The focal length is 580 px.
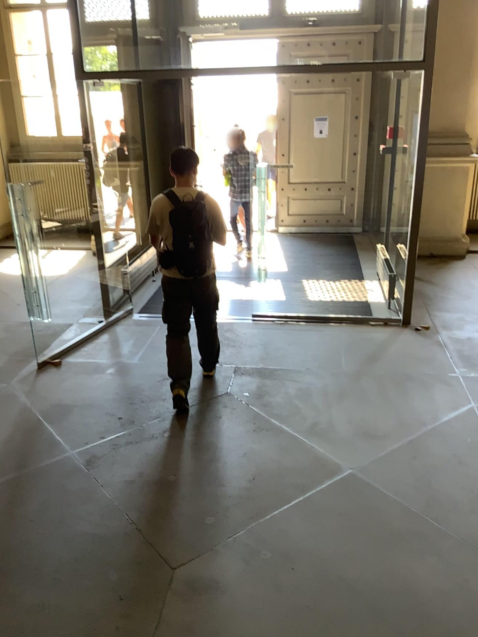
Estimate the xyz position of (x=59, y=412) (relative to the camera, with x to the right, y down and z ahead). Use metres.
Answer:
(-1.28, 0.67, 4.12)

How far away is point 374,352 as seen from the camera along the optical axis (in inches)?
195

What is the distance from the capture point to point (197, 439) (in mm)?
3815

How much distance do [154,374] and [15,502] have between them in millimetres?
1665

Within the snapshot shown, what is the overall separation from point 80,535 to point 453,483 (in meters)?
2.07

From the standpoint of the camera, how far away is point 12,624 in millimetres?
2496

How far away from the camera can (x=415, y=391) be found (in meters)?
4.35

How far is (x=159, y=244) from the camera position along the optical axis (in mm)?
3999

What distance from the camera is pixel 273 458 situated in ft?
11.8

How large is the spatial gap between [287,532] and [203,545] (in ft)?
1.43

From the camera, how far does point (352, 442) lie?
3744mm

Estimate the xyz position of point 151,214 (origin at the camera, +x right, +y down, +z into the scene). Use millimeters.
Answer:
(-604, -721, 4005)

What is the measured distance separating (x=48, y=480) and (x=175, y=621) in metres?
1.29

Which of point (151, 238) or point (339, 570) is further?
point (151, 238)

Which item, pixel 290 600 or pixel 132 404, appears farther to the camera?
pixel 132 404

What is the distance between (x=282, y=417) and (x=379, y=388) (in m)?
0.86

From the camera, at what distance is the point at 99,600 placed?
2609 mm

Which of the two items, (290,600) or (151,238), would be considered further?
(151,238)

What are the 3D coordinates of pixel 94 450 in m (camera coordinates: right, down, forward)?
(-0.92, 0.84, 3.69)

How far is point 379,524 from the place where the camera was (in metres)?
3.03

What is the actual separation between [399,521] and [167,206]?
7.81 ft
